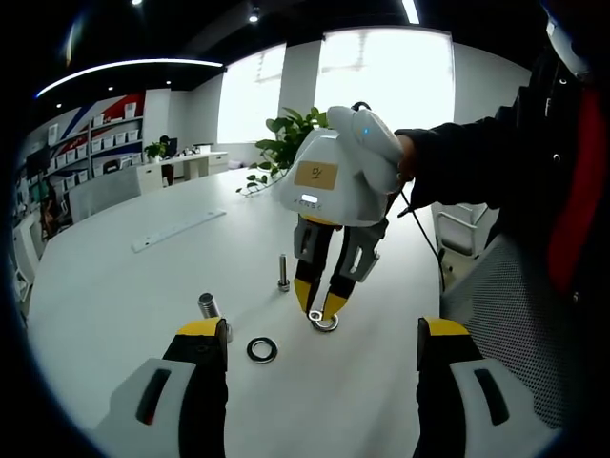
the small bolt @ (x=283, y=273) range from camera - 28 cm
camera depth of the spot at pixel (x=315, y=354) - 20 cm
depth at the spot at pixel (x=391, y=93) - 188 cm
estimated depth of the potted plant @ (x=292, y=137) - 73 cm
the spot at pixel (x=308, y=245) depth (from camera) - 20 cm
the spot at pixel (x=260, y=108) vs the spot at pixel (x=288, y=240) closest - the spot at pixel (x=288, y=240)
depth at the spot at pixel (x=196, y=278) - 29 cm
